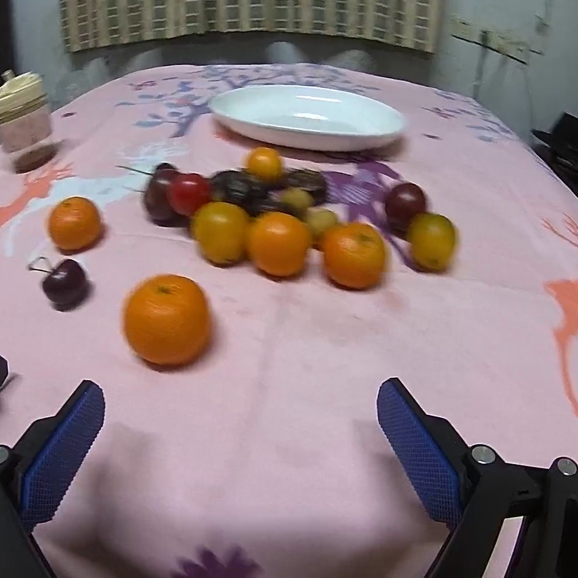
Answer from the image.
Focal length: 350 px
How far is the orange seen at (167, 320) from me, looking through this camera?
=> ~15.1 centimetres
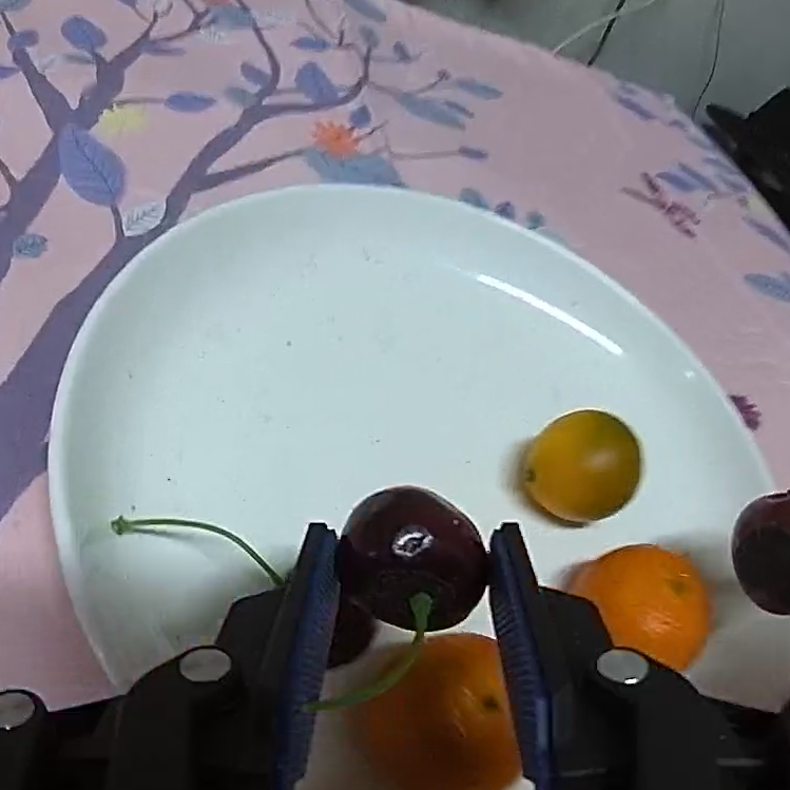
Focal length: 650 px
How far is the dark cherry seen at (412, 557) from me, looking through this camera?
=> ~11.1 centimetres
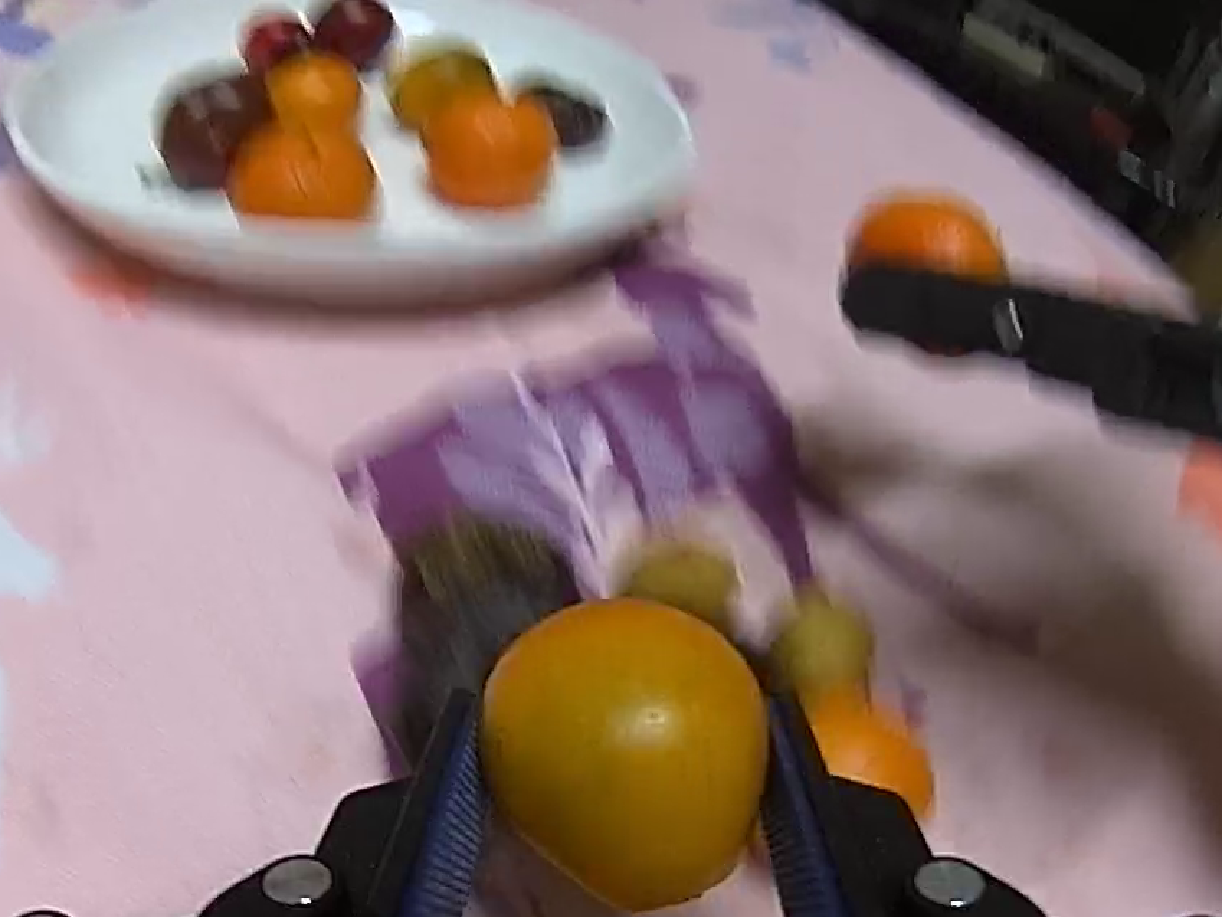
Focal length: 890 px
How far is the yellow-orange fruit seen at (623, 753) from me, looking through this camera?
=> ~10.2 centimetres
